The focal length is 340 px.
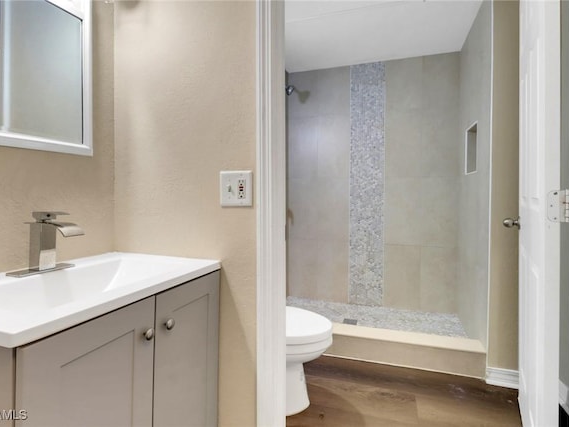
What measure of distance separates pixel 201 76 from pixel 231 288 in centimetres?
76

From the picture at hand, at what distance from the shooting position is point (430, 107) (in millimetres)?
2901

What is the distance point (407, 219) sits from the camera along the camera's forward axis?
3.01 metres

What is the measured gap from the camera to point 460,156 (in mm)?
2797

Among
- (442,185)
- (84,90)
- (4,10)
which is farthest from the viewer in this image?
(442,185)

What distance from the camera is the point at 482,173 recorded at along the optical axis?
214 centimetres

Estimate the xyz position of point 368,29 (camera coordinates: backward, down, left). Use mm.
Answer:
(-2485, -1327, -605)

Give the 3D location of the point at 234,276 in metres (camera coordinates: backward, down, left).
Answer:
(-1.18, 0.22, 0.17)

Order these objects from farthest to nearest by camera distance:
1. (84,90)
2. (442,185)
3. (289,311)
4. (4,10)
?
(442,185) → (289,311) → (84,90) → (4,10)

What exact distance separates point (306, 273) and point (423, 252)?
3.55ft

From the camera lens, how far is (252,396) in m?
1.17

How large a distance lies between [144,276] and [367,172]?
7.80 ft

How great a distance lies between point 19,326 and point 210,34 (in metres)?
1.05

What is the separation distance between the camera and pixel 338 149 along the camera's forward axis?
3.19 m

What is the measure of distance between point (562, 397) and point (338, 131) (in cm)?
238

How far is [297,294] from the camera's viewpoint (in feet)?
11.1

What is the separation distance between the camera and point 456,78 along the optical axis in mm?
2834

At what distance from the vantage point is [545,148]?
108 centimetres

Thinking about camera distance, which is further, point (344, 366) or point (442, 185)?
point (442, 185)

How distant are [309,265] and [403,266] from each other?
0.86 m

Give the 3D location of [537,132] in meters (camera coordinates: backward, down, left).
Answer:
(-1.18, -0.27, -0.85)

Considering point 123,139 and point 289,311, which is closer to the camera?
point 123,139

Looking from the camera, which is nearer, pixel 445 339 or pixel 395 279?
pixel 445 339
